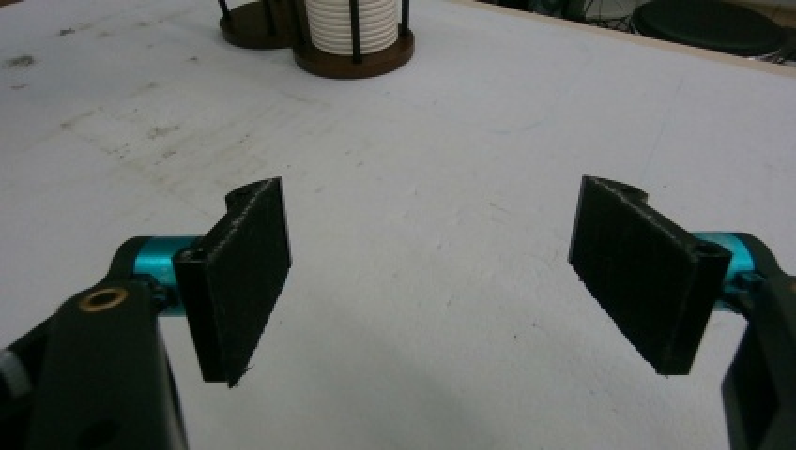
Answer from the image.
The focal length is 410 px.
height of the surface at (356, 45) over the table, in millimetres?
Approx. 25 millimetres.
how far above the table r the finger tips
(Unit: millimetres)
Approx. 72 millimetres.
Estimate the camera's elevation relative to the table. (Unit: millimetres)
Approx. 158 millimetres.
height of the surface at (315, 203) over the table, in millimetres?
Approx. 0 millimetres.
